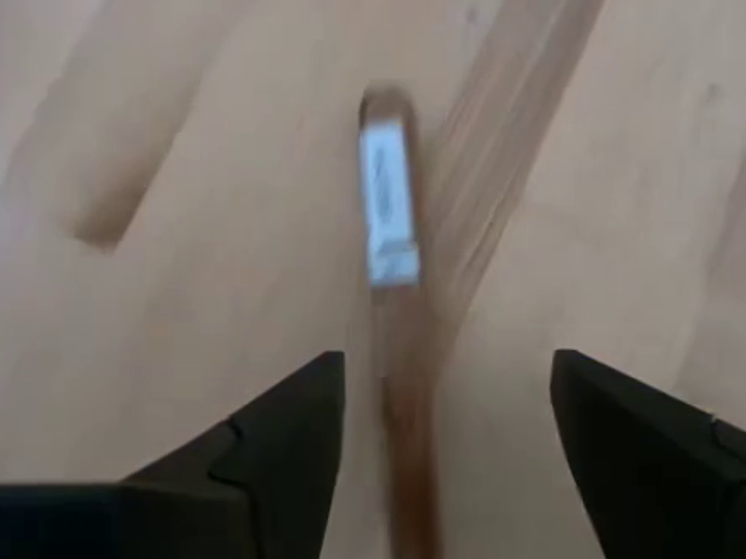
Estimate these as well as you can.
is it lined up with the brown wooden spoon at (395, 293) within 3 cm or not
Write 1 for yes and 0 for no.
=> 1
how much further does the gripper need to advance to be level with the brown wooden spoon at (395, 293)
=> 4.9 cm
